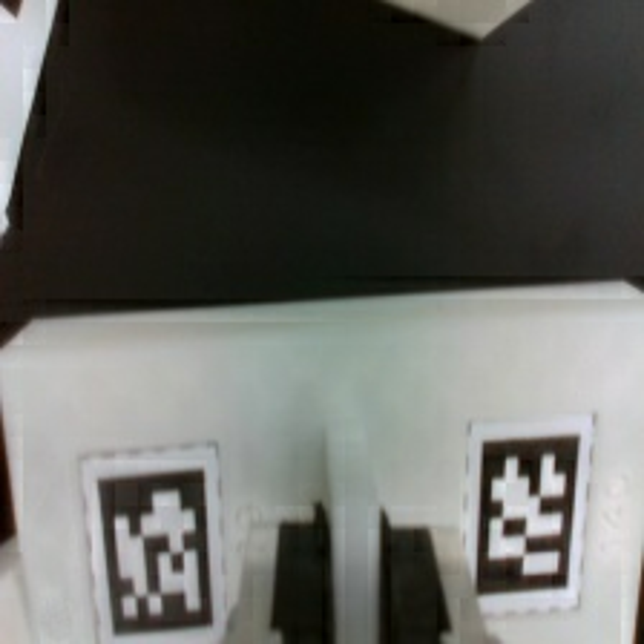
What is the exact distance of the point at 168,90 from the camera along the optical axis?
0.547 ft

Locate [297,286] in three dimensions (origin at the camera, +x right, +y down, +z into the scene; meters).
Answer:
(-0.011, -0.007, 0.174)

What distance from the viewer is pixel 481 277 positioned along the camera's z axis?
0.18 m

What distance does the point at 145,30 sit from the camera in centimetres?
16.5

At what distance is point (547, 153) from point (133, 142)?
15.5 cm

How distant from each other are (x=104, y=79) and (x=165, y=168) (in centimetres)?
2.7

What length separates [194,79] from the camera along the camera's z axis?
0.17 m

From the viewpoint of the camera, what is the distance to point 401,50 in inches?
6.61

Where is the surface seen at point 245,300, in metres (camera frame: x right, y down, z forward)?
(-0.031, -0.004, 0.174)

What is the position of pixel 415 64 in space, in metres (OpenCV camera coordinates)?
(0.033, -0.053, 0.168)

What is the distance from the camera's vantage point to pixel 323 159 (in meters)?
0.17

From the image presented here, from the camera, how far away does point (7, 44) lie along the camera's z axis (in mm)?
163

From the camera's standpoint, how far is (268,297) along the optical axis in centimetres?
17.4

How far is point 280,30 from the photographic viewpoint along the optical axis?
0.17 metres

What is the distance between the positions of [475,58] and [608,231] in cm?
6.4

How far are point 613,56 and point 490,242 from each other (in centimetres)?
6.0

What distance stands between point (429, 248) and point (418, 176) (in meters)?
0.02

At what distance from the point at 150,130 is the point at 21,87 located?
1.84 inches
